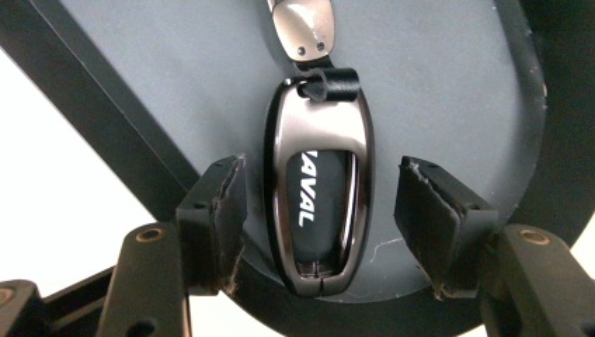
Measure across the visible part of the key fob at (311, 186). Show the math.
Physical size ≈ 3.5 cm
Opposite edges: (264, 186), (372, 186)
Size in pixels = 372 − 264 = 108 px
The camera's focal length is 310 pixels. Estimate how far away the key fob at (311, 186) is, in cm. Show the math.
Distance = focal length × physical size ÷ size in pixels = 310 × 3.5 ÷ 108 = 10.0 cm
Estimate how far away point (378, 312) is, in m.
0.141
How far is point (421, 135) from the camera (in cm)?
12.9
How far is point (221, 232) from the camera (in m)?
0.076
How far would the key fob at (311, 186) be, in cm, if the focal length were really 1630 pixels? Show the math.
Distance = focal length × physical size ÷ size in pixels = 1630 × 3.5 ÷ 108 = 52.8 cm
